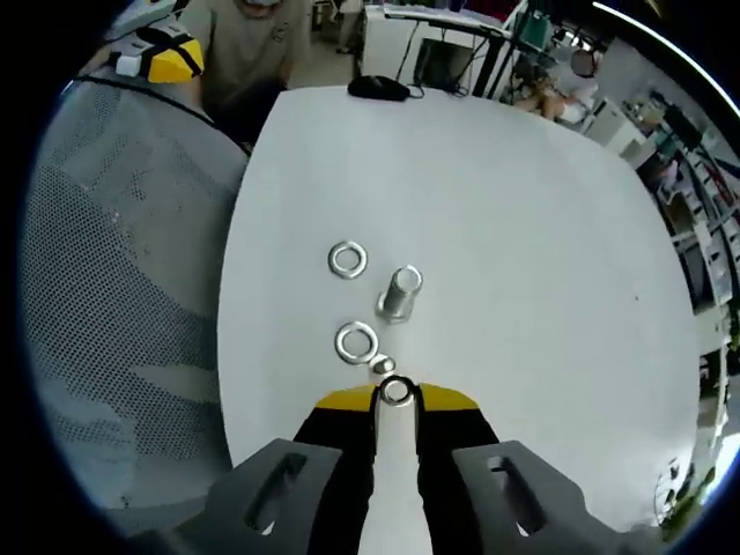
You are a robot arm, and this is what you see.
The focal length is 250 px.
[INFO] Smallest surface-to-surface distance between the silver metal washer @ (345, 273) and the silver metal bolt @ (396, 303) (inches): 1.1 inches
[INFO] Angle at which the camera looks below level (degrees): 67°
